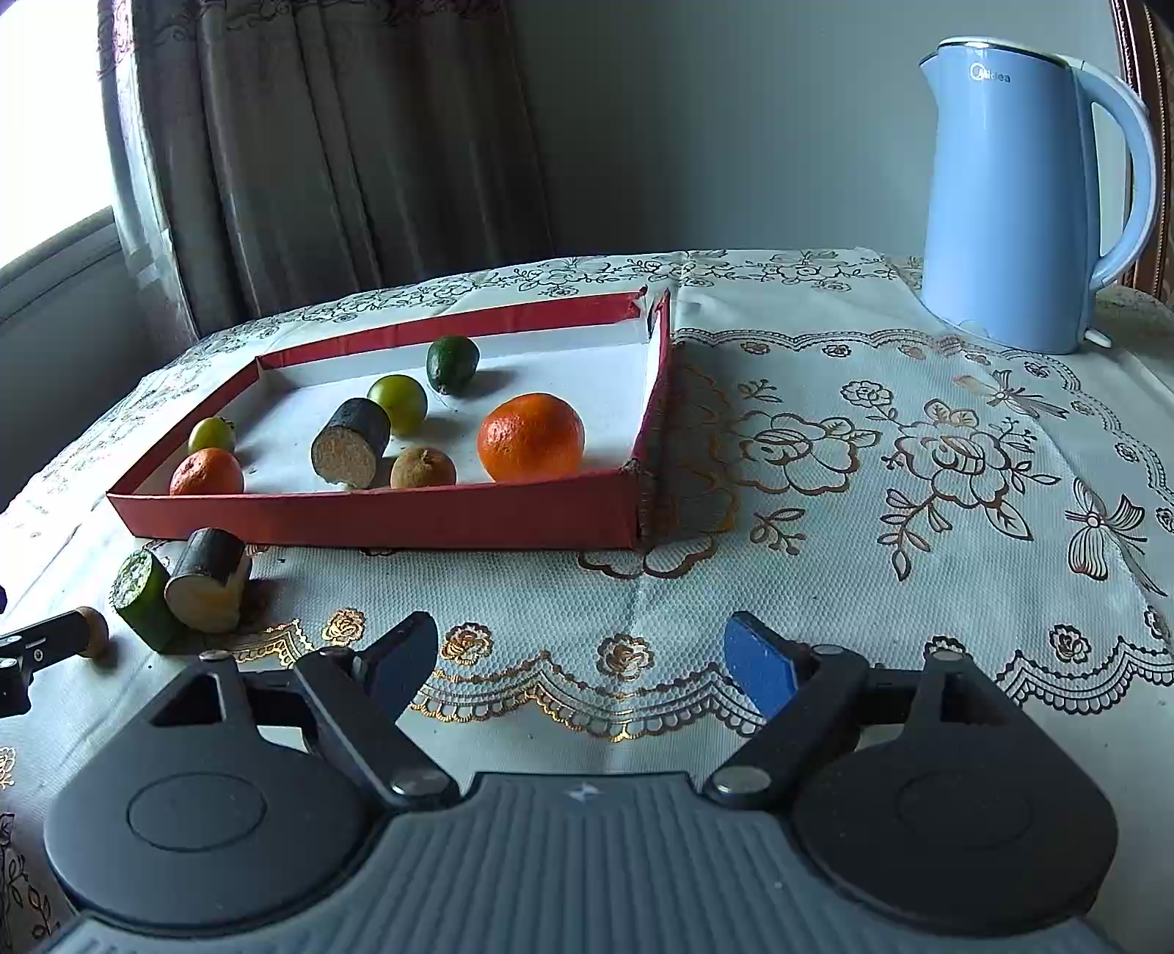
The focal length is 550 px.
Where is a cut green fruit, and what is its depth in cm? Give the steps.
Position in the image: (454, 356)
Edge pixels: (426, 365), (477, 365)
Apparent size = 477 - 426 = 51 px
Actual size ≈ 3.0 cm
Distance from the camera = focal length × actual size / apparent size = 550 × 3.0 / 51 = 32.4 cm
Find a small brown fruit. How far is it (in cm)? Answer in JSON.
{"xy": [417, 465], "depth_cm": 21.8}
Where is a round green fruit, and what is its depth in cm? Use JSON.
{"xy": [401, 395], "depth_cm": 27.3}
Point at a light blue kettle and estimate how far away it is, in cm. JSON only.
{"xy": [1017, 266], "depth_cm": 26.6}
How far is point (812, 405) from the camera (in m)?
0.263
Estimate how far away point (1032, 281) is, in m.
0.264
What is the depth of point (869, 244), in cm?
80.9
